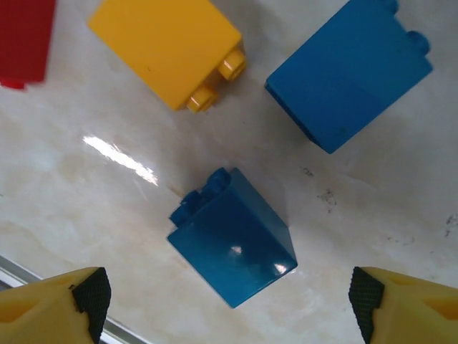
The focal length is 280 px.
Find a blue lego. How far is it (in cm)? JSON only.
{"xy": [361, 61], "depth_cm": 8.2}
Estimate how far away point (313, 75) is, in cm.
8.5
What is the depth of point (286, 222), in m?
0.130
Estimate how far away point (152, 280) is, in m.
0.145
